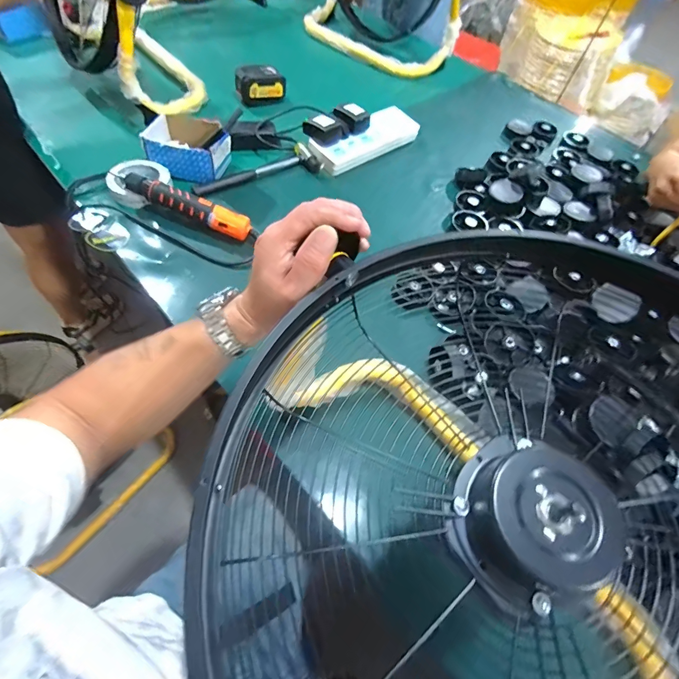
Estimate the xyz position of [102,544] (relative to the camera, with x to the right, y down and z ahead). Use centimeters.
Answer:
(-70.8, 61.0, 109.5)

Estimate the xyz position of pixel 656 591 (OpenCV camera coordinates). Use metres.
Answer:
(0.331, 0.263, 0.383)

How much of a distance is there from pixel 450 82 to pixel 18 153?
47.71 inches

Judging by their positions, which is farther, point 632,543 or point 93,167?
point 93,167

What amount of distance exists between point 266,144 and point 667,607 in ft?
3.316

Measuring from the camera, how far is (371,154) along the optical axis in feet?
2.784

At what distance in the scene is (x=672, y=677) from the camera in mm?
352

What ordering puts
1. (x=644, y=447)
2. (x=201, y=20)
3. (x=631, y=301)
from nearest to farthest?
(x=644, y=447)
(x=631, y=301)
(x=201, y=20)

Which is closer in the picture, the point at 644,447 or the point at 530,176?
the point at 644,447

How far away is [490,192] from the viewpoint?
76.9cm

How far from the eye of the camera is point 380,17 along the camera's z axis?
4.669ft

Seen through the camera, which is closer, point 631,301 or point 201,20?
point 631,301

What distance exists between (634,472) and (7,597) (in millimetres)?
596

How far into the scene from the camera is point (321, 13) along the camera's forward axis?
131.2 centimetres

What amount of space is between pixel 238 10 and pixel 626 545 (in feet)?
6.405

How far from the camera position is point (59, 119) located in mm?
903

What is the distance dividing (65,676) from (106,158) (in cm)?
96.7

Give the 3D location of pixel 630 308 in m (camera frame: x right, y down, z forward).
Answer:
(0.457, -0.048, 0.576)

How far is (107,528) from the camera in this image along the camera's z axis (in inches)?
43.58

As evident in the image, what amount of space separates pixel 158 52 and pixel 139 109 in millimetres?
246

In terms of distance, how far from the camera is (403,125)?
36.15 inches

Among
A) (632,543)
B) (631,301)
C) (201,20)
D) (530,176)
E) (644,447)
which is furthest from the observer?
(201,20)

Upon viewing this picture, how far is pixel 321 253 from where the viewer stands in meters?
0.272
